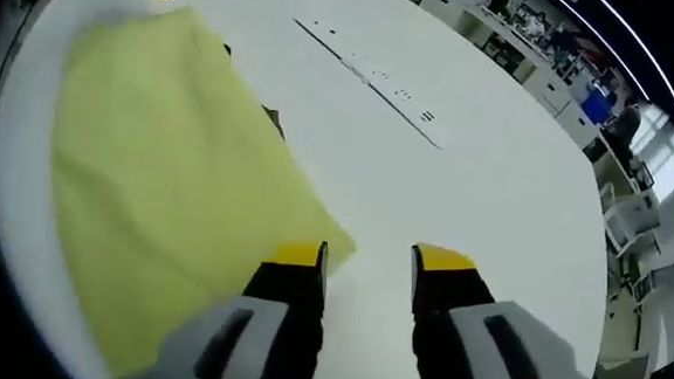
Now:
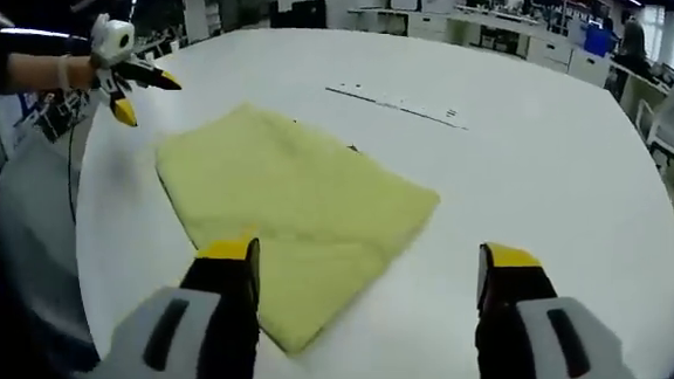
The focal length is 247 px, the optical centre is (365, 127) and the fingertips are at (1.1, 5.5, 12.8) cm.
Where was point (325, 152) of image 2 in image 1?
[233, 112]
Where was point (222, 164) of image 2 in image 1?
[118, 83]
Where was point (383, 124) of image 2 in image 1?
[334, 95]
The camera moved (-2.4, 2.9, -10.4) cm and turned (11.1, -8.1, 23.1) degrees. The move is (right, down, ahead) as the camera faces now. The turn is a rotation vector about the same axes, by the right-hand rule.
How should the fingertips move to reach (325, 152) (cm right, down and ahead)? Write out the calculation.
In image 1: (233, 112)
Lens distortion: large, but it has little effect on this depth
Corrected for the turn = (233, 112) rotated by (-11.1, 8.1, -23.1) degrees = (285, 203)
Shift in y = 203 − 152 = 51 px
Pixels from centre = 203 − 127 = 76 px
Depth = (focal length × move down − pixels from centre × move ahead) ÷ shift = (247 × 2.9 − 76 × (-10.4)) ÷ 51 = (716.3 − (-790.4)) ÷ 51 = 1506.7 ÷ 51 = 29.5 cm
Right of the camera = (x − centre x) × depth ÷ focal length = (325 − 365) × 29.5 ÷ 247 = -4.8 cm
Down from the camera = (y − centre y) × depth ÷ focal length = (152 − 127) × 29.5 ÷ 247 = 3.0 cm
From the fingertips = (right, down, depth) − fingertips = (-4.8, 3.0, 29.5) − (1.1, 5.5, 12.8) = (-5.9, -2.5, 16.7) cm
Between the fingers? no
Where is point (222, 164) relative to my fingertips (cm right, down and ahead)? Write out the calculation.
In image 1: (118, 83)
Lens distortion: too large to triangulate
Estimated depth ≈ 28.4 cm
Right of the camera ≈ -18.7 cm
Down from the camera ≈ 4.8 cm
From the fingertips = (right, down, depth) − fingertips = (-18.7, 4.8, 28.4) − (1.1, 5.5, 12.8) = (-19.8, -0.7, 15.6) cm
Between the fingers? no
